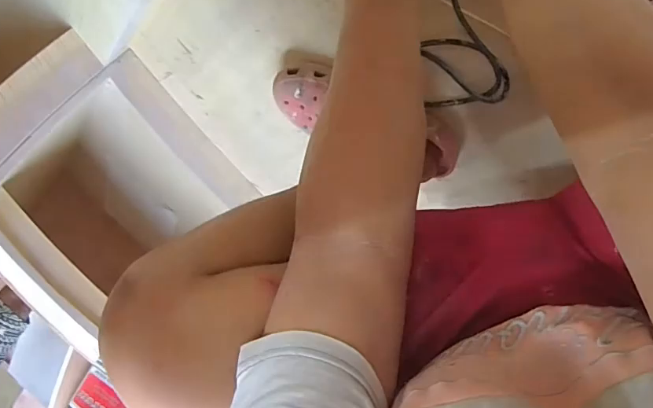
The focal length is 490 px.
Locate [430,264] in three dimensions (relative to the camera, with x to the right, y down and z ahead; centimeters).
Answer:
(8.2, 4.9, 38.1)

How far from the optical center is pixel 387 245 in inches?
12.51

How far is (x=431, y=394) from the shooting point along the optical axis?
0.238 metres

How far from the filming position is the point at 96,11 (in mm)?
636

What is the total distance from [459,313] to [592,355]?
0.453ft

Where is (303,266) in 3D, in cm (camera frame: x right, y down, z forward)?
(-1.6, 4.1, 31.7)

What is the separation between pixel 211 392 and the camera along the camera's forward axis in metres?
0.281

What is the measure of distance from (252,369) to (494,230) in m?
0.226

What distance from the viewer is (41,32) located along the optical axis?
0.740 metres

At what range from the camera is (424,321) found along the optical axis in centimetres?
34.8

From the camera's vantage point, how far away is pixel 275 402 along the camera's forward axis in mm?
248

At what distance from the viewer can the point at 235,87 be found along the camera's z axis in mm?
724

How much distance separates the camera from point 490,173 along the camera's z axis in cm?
58.3

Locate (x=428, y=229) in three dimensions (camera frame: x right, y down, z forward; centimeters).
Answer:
(8.9, 2.3, 42.2)
